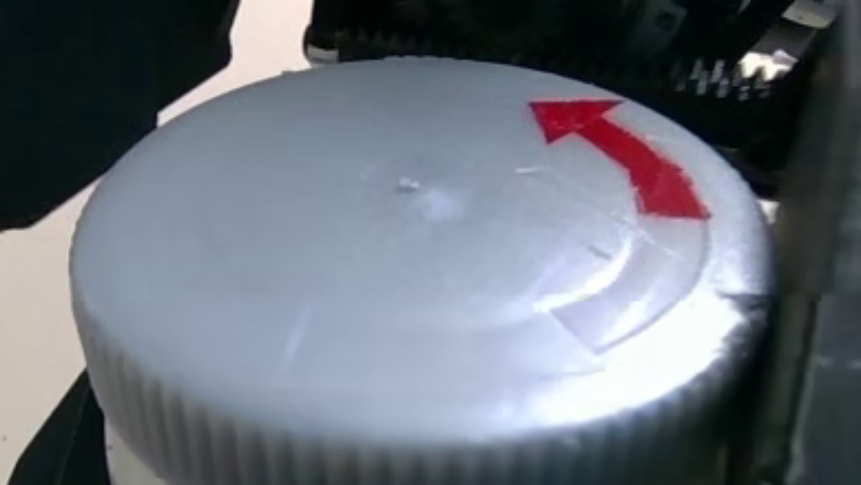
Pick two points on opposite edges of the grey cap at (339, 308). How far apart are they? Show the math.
Physical size ≈ 5.5 cm
Edges: (76, 308), (766, 308)
Size in the image = 766 - 76 = 690 px
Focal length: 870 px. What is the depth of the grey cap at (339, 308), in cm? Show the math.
Depth = focal length * physical size / size in the image = 870 * 5.5 / 690 = 6.9 cm
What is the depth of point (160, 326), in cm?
6.7
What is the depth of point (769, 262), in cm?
7.1
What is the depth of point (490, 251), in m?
0.071
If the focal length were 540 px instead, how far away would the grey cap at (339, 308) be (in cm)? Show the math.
Depth = focal length * physical size / size in the image = 540 * 5.5 / 690 = 4.3 cm
